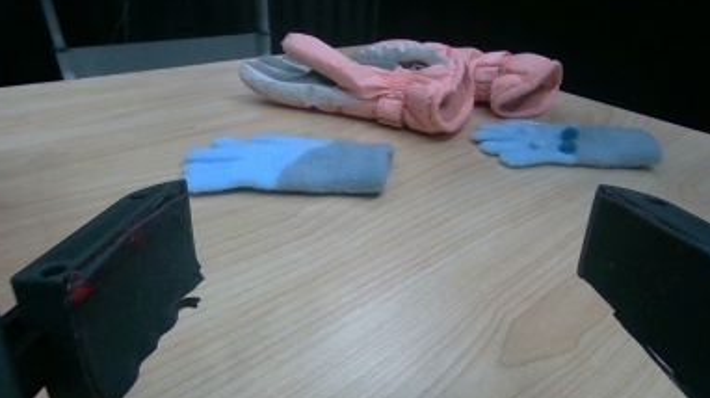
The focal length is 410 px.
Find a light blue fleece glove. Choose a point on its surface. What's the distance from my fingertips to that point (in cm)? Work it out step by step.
Where the fingertips would meet: at (383, 211), depth ≈ 11.4 cm
Light blue fleece glove: at (528, 142), depth ≈ 31.6 cm
Ahead = object depth − fingertip depth = 31.6 − 11.4 = 20.2 cm
Right of the fingertips ≈ 13.1 cm
Down from the fingertips ≈ -4.1 cm
Total distance = √(ahead² + right² + down²) = √(20.2² + 13.1² + (-4.1)²) = 24.4 cm
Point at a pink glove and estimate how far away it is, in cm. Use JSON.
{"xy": [419, 97], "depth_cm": 30.9}
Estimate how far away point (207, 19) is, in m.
1.715
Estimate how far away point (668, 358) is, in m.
0.069
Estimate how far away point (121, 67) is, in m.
1.465
